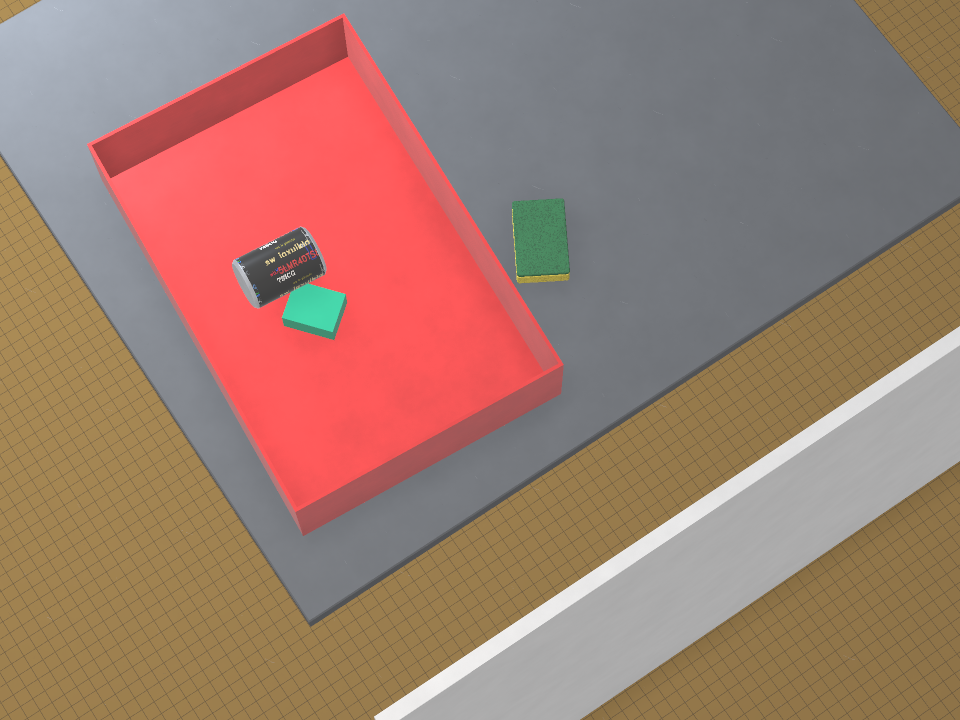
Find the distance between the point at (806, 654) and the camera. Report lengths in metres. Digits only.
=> 3.53
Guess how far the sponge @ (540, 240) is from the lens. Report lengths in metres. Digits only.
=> 2.97
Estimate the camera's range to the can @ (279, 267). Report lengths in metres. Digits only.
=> 2.88
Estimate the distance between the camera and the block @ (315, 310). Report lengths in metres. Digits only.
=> 2.93
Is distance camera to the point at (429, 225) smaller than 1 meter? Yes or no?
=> No.
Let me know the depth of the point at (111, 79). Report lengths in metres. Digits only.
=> 3.09
